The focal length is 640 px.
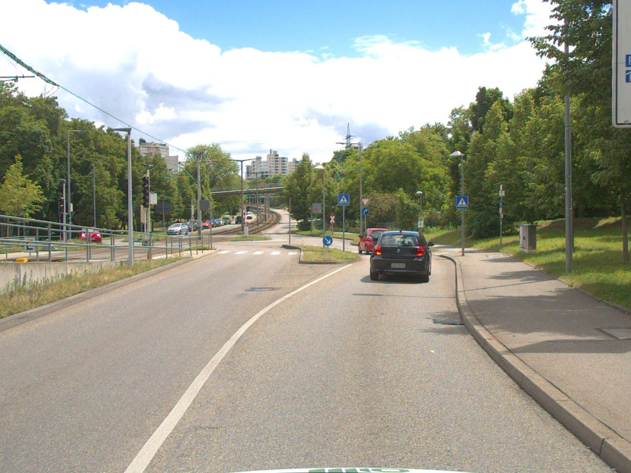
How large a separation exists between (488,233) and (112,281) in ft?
107

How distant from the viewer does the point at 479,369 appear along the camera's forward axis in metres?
7.13

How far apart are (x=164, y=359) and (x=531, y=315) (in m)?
5.89

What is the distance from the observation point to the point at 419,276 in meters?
17.9

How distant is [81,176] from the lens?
7618 centimetres

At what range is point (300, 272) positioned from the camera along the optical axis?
21.0 meters

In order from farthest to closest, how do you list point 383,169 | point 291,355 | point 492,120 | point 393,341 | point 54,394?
point 383,169, point 492,120, point 393,341, point 291,355, point 54,394

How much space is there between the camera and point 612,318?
31.4 ft

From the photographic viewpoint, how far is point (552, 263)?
20.9 meters

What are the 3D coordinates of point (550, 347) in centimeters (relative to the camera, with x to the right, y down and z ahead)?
(285, 128, 766)

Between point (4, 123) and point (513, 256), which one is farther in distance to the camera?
point (4, 123)

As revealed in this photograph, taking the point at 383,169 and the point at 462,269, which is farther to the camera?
the point at 383,169

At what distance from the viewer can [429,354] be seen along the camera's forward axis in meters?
7.96

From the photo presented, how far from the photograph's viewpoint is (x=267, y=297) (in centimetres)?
1388

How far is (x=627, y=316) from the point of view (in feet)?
31.5

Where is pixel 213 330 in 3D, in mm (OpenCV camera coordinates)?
(-1540, 1340, 9614)

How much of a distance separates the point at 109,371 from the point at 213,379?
1.24 meters

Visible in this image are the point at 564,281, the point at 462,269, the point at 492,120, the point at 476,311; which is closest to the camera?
the point at 476,311

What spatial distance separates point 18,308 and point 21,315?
41 cm

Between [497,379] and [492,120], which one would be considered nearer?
[497,379]

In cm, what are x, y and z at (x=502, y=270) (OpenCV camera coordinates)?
(609, 105, 2065)

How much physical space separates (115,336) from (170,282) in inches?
340

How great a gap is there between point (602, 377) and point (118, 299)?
10017 millimetres
